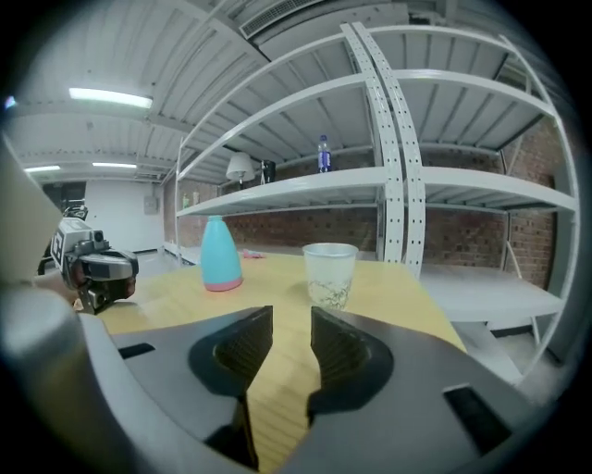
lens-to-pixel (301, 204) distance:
1.068 m
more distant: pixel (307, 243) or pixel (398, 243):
Pixel (307, 243)
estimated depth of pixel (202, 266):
0.233 m
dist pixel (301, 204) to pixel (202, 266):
0.925 m
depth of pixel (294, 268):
0.375 m
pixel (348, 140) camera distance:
0.806 m
